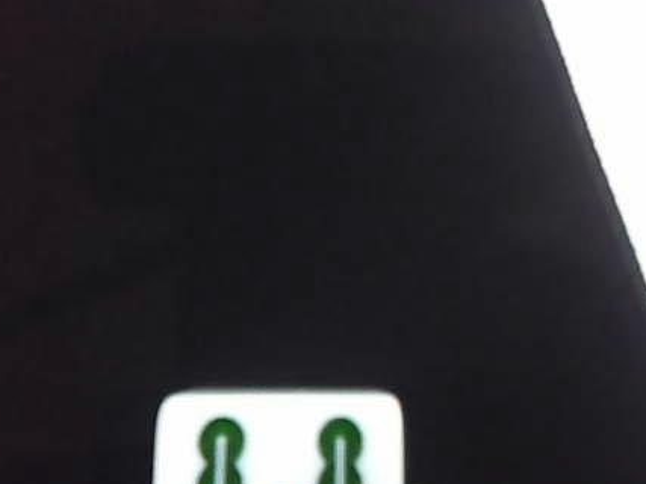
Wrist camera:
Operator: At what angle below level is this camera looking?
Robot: 76°
